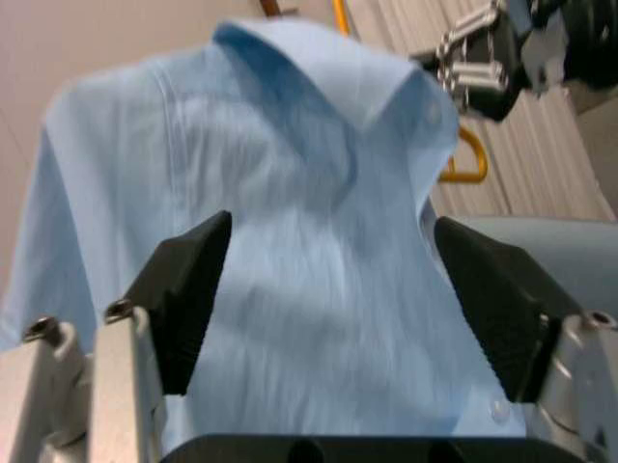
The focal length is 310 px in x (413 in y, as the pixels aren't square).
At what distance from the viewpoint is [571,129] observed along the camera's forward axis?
0.913 m

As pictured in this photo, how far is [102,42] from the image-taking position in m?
0.740

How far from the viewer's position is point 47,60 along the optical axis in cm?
66.8

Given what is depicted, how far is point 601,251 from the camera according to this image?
0.461 metres

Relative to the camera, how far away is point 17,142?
61.1 cm

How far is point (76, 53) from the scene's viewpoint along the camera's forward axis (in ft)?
2.308
